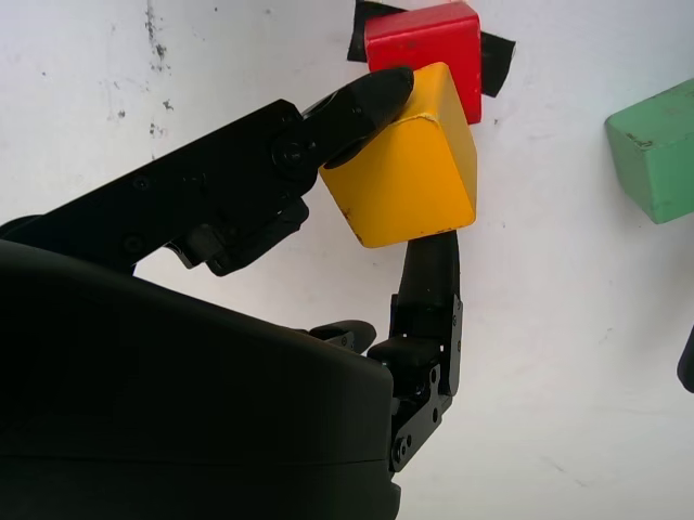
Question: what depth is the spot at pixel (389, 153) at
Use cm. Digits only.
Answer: 12.6

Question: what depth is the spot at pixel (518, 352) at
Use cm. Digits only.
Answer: 36.2

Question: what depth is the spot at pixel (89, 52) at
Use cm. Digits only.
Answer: 23.3

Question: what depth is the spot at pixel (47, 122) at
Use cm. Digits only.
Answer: 25.9

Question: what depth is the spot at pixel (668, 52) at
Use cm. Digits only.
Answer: 21.7

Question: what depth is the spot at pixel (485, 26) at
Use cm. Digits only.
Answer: 21.5

